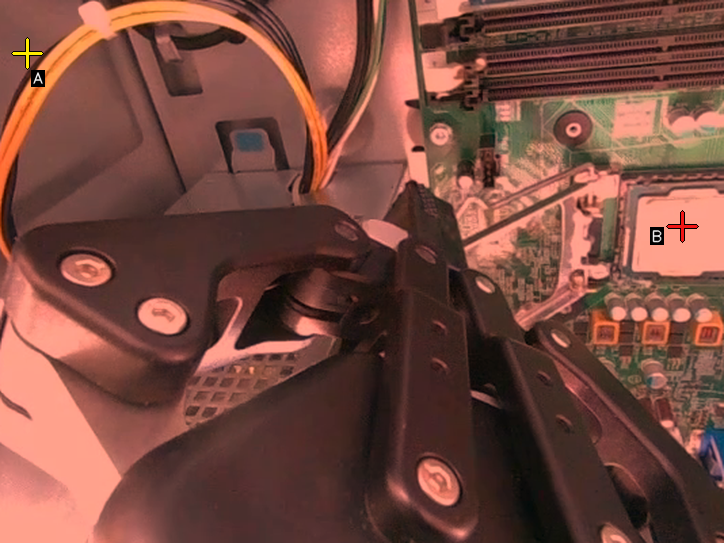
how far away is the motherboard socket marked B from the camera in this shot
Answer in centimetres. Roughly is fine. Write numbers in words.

seventeen centimetres

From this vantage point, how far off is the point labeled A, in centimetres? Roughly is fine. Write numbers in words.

sixteen centimetres

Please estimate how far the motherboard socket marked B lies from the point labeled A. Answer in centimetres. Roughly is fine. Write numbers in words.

twenty-one centimetres

